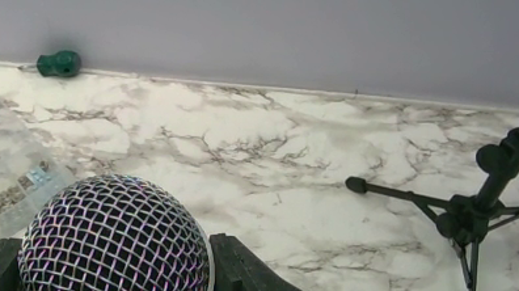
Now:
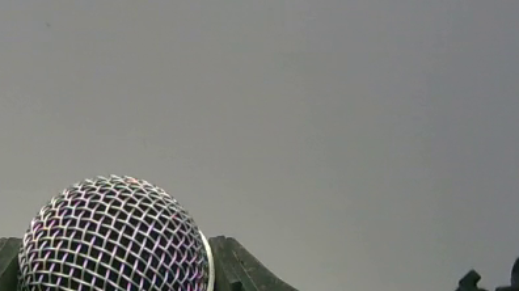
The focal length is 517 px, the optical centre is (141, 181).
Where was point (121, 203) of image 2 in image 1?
moved
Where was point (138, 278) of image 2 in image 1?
moved
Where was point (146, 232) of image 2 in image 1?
moved
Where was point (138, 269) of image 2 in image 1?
moved
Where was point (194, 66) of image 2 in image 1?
out of view
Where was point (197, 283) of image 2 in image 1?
moved
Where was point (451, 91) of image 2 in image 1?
out of view
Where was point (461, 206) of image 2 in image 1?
out of view
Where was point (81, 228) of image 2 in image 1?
moved
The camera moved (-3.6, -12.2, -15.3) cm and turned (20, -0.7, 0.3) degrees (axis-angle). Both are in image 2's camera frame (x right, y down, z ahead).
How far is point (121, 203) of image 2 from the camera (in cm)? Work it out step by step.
Same point in image 1: it moved, so can't triangulate
Estimated depth ≈ 14.7 cm
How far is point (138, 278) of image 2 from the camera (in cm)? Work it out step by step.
Same point in image 1: it moved, so can't triangulate
Estimated depth ≈ 13.3 cm
